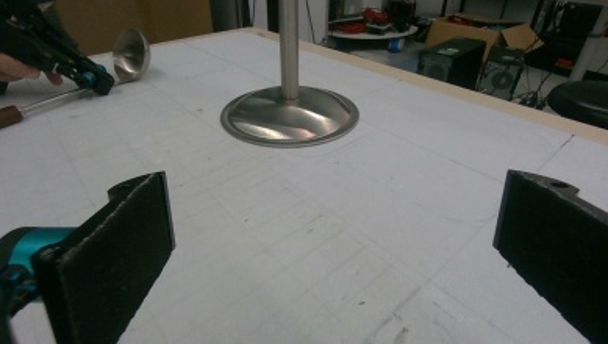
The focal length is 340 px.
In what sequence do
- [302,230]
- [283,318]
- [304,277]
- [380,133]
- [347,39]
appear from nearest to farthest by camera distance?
[283,318], [304,277], [302,230], [380,133], [347,39]

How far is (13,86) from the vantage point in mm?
444

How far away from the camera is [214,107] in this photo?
38.4cm

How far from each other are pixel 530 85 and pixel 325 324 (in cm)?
244.5

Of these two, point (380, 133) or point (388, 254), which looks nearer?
point (388, 254)

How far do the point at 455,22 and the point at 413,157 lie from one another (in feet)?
8.474

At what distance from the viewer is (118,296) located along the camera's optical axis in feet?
0.212

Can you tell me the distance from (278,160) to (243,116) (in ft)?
0.275

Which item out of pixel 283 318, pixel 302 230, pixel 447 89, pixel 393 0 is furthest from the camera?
pixel 393 0

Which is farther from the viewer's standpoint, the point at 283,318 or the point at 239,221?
the point at 239,221

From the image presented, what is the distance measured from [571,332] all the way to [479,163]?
0.150m

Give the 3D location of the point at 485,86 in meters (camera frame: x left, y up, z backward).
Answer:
(-0.847, 0.398, -1.597)

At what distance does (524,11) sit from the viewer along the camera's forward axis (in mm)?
2682

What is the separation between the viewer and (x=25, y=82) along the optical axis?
0.458 m

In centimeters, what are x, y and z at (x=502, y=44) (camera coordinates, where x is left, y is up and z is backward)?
(-127.9, 82.2, -219.9)

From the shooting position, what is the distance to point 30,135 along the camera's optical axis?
0.331 metres

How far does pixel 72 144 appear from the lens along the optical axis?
0.315 meters

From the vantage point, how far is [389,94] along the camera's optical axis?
41.3 centimetres

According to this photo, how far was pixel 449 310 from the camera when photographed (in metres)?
0.175

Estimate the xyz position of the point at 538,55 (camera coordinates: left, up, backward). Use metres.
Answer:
(-1.624, 0.807, -2.368)

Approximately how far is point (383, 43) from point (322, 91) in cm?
267.9

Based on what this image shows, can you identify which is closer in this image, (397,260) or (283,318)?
(283,318)
